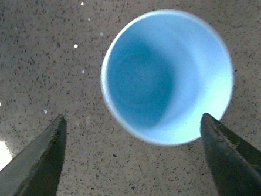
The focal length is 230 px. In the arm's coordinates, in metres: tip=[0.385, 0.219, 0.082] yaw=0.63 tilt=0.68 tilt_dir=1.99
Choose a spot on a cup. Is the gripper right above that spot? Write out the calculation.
Cup: pixel (167, 77)
Going straight down, the gripper lands at: (99, 108)
Gap right in the picture ≈ 0.065 m
Gap up in the picture ≈ 0.031 m
Picture right, in the arm's axes = (cos(yaw), sin(yaw)) = (cos(0.63), sin(0.63)) = (0.808, 0.589)
Picture up, in the arm's axes = (-sin(yaw), cos(yaw)) = (-0.589, 0.808)
Move = gap right × picture right + gap up × picture up = 0.065 × (0.808, 0.589) + 0.031 × (-0.589, 0.808) = (0.034, 0.063) m
Target = tip + move = (0.385, 0.219) + (0.034, 0.063) = (0.419, 0.282) m
Distance to move = √(0.034² + 0.063²) = 0.072 m
Lined up (within 0.02 m)? 0.072 ≥ 0.02, so no
